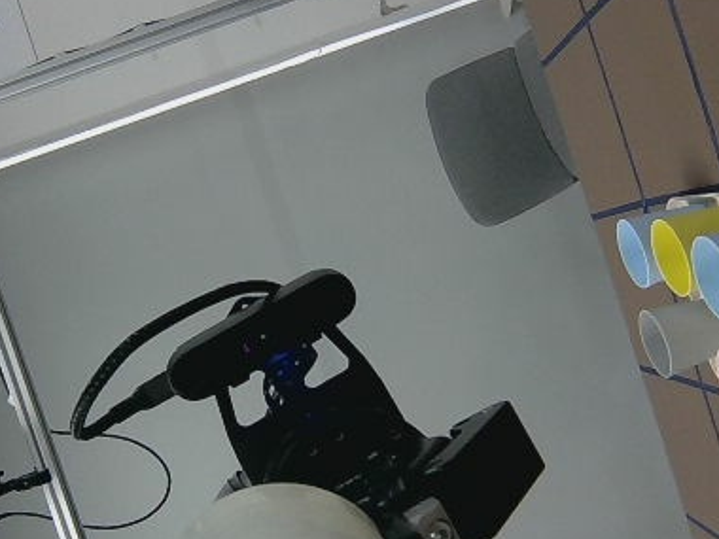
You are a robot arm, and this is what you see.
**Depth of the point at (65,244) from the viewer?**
239.9 centimetres

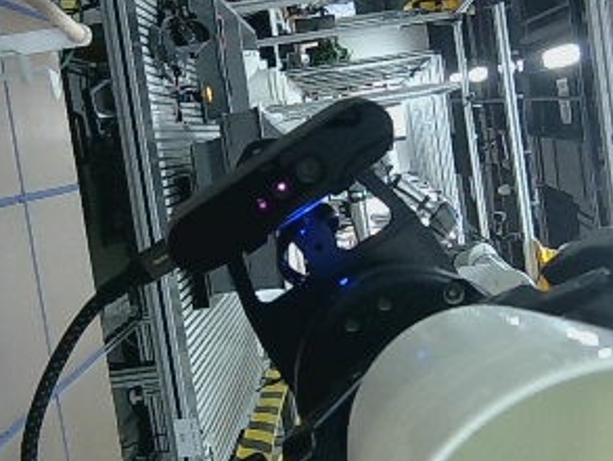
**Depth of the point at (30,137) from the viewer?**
120.8 centimetres

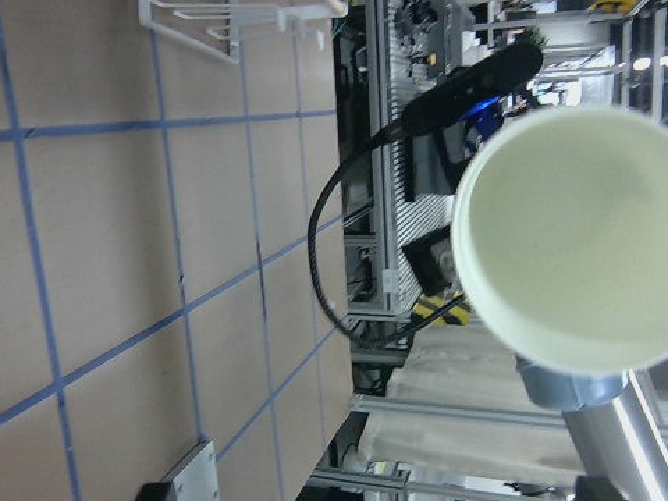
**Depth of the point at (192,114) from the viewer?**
84.9 centimetres

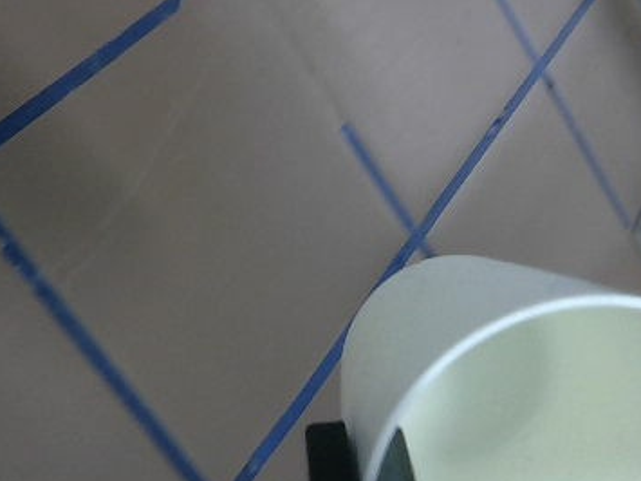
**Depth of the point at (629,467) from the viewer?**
19.5 centimetres

